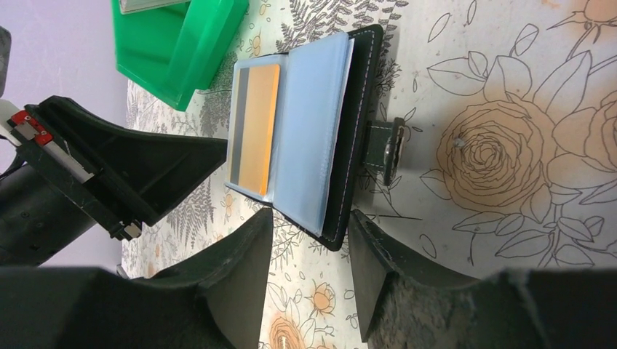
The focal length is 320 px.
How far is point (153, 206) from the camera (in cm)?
22.1
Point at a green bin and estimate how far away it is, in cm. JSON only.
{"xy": [164, 47], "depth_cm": 31.5}
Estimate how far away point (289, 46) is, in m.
0.211
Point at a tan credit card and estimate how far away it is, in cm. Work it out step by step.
Position in the image: (255, 86)
Edges: (245, 188), (258, 66)
Size in the image = √((258 - 245)² + (188 - 66)²) = 123 px
Actual size ≈ 8.2 cm
Depth = focal length · actual size / size in the image = 320 · 8.2 / 123 = 21.3 cm
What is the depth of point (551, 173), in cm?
9.9
